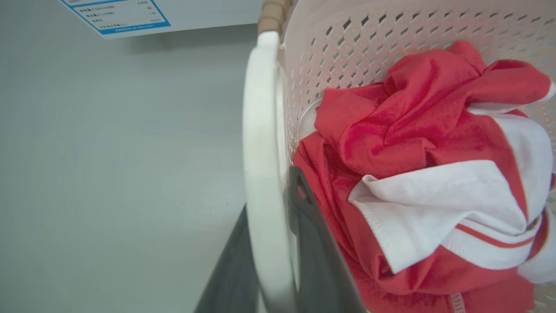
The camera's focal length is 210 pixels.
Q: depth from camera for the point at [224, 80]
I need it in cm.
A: Around 24 cm.
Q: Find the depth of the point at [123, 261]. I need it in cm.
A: 21 cm or so.
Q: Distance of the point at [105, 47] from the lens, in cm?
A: 24 cm from the camera.
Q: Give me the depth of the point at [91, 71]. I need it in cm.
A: It's about 23 cm away.
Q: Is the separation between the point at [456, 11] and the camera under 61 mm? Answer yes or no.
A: no
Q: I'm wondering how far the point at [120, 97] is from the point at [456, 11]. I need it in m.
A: The distance is about 0.32 m.
